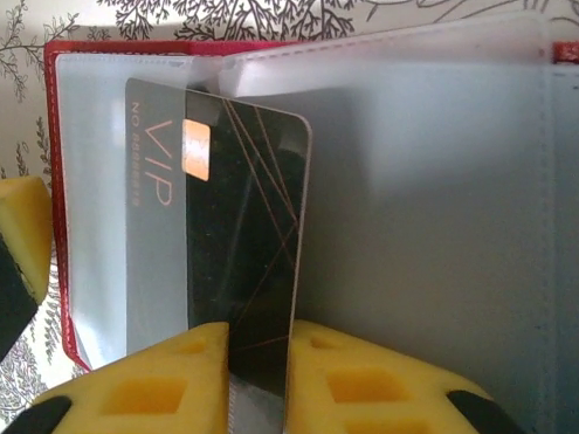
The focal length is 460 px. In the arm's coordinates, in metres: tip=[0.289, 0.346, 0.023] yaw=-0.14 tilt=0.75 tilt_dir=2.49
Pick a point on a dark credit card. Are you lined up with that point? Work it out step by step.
Dark credit card: at (218, 174)
Going straight down, the gripper lands at: (257, 342)
Error right in the picture ≈ -0.006 m
Error up in the picture ≈ 0.035 m
Picture right, in the arm's axes = (cos(yaw), sin(yaw)) = (cos(-0.14), sin(-0.14)) = (0.990, -0.140)
Picture up, in the arm's axes = (-sin(yaw), cos(yaw)) = (0.140, 0.990)
Move = error right · picture right + error up · picture up = -0.006 · (0.990, -0.140) + 0.035 · (0.140, 0.990) = (-0.001, 0.035) m
Goal = tip + move = (0.289, 0.346) + (-0.001, 0.035) = (0.288, 0.381) m
Distance to move = √((-0.001)² + 0.035²) = 0.035 m
Lined up (within 0.02 m)? 0.035 ≥ 0.02, so no
